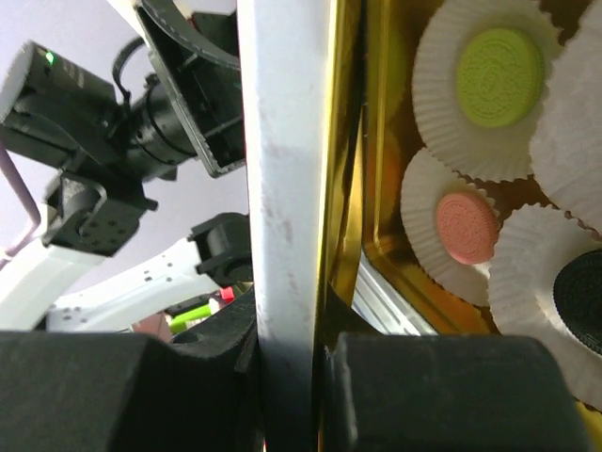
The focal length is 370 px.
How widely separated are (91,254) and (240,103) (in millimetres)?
220

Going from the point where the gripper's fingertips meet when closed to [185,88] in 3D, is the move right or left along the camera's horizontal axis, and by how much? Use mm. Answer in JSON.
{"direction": "left", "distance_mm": 62}

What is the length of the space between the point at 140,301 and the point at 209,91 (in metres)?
0.317

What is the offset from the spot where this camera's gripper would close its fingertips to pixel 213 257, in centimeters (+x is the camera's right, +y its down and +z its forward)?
(-10.8, 2.1, 29.1)

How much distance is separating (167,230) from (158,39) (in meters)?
0.597

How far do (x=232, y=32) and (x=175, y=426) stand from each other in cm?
27.7

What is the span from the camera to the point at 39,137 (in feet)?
0.789

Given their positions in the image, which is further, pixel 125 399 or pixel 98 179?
pixel 98 179

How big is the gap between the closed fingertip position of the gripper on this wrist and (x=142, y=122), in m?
0.180

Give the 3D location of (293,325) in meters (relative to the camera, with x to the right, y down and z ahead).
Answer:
(-0.003, 0.020, 0.073)

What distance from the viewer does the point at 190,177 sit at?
0.711m

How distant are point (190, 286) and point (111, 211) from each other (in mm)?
175

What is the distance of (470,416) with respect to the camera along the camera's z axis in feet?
0.094

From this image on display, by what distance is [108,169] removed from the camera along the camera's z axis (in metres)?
0.289

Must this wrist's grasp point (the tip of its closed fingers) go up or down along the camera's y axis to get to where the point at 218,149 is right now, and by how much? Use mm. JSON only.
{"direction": "up", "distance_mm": 61}

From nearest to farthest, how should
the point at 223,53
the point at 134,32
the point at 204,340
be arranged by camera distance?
the point at 204,340, the point at 223,53, the point at 134,32

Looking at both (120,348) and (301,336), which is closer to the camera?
(120,348)

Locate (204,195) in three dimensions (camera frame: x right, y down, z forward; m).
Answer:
(-0.208, -0.057, 0.741)

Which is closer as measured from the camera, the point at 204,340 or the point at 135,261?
the point at 204,340

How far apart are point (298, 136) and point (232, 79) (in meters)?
0.165

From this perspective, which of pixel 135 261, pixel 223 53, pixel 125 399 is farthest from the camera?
pixel 135 261

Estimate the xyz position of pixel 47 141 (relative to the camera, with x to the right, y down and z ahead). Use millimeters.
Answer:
(-175, -55, 246)

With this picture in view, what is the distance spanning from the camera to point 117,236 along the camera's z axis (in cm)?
31.8

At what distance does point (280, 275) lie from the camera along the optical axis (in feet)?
0.223

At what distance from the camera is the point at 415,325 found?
12.72 inches

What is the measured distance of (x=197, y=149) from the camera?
0.690 ft

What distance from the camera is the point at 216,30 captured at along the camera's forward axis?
0.249m
